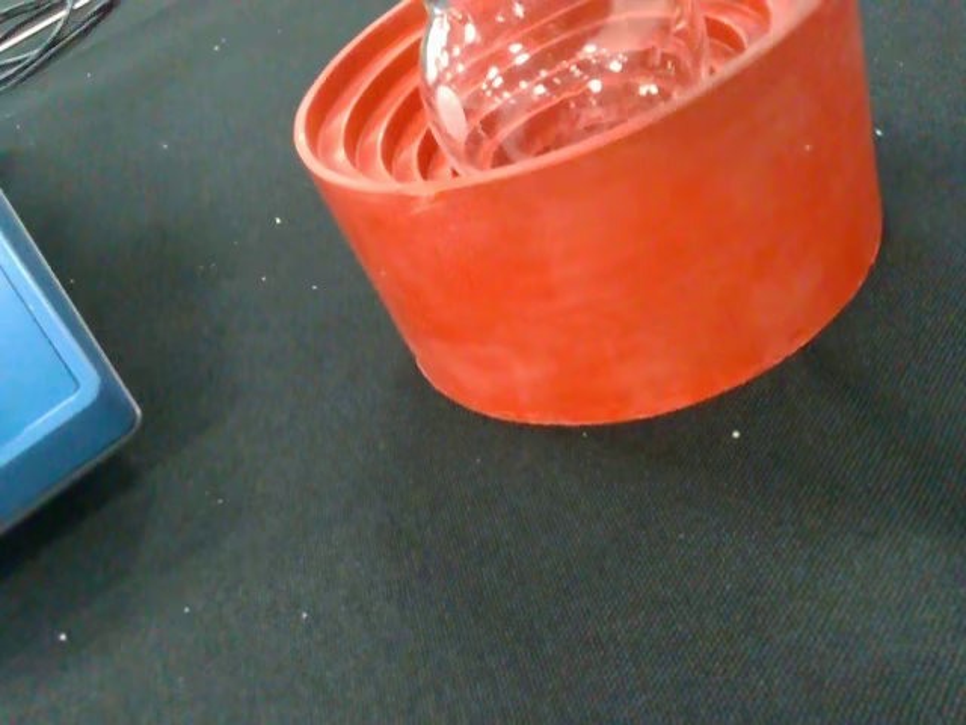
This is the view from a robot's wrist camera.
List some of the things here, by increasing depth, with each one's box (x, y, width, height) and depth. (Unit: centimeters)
1. red rubber flask stand: [294, 0, 587, 424]; 13.1 cm
2. clear glass flask: [421, 0, 287, 175]; 15.3 cm
3. blue plastic device: [0, 192, 140, 341]; 16.9 cm

